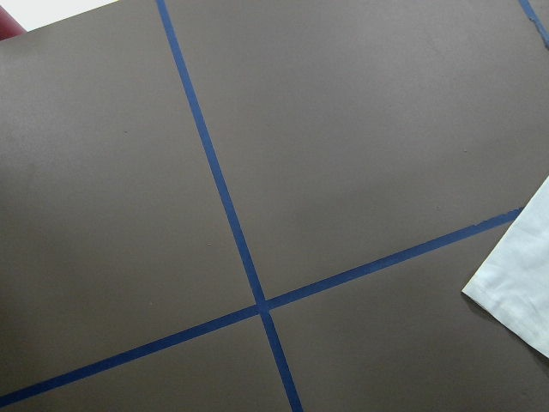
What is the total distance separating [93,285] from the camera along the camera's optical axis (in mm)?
412

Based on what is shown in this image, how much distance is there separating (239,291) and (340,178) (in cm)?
15.8

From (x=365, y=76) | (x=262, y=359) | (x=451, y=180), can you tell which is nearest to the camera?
(x=262, y=359)

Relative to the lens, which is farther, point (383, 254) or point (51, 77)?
point (51, 77)

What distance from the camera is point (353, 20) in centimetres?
46.5

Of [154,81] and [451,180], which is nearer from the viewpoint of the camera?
[451,180]

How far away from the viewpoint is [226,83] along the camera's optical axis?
17.88 inches

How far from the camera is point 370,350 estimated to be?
0.39 metres

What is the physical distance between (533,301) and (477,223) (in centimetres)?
9.1

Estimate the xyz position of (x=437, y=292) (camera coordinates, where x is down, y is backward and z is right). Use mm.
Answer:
(84, -397, 161)

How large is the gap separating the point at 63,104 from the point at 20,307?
227 mm

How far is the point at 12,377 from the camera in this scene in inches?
15.58

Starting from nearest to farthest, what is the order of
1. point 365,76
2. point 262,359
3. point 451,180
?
point 262,359 < point 451,180 < point 365,76

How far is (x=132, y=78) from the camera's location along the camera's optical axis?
46.0 centimetres

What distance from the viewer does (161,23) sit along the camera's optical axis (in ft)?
1.55

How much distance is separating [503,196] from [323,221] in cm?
18.9

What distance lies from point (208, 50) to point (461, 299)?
386 millimetres

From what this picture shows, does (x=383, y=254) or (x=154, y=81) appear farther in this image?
(x=154, y=81)

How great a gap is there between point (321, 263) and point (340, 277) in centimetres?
2.3

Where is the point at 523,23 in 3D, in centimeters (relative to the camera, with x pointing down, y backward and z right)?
(-21.3, -45.6, 28.6)

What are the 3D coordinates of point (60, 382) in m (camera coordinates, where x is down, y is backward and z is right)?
(0.172, -0.394, -0.212)

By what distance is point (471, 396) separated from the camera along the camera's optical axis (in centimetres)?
37.6

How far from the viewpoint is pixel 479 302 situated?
0.39 meters
